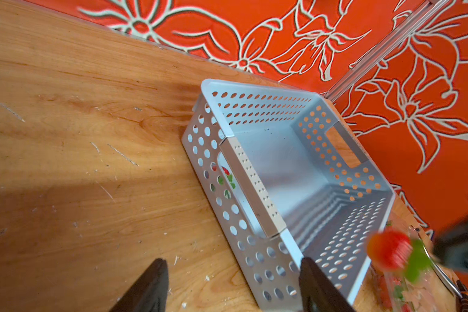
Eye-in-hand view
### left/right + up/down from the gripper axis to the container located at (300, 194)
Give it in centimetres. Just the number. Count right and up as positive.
(+10.5, -11.4)

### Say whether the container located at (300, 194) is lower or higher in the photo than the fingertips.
higher

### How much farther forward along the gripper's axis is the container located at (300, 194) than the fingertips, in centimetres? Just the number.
19.6

